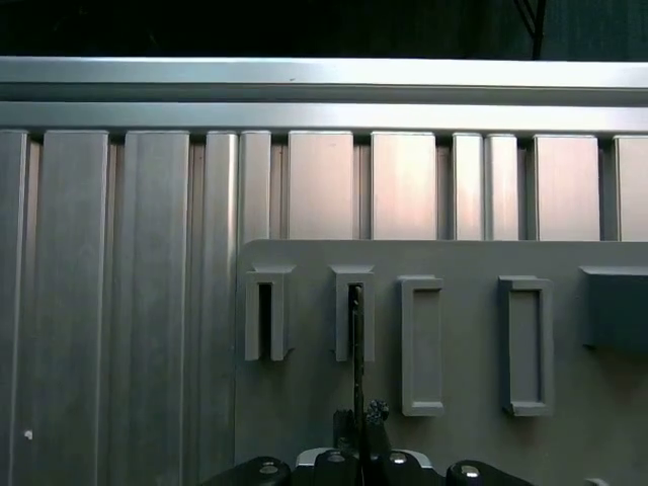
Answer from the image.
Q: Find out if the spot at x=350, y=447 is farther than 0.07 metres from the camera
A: yep
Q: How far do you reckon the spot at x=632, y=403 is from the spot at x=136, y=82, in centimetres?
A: 27.6
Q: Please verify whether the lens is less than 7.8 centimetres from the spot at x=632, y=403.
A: nope
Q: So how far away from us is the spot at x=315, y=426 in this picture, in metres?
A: 0.181
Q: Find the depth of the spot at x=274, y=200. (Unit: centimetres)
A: 19.2
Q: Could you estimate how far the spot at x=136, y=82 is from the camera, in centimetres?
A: 19.0
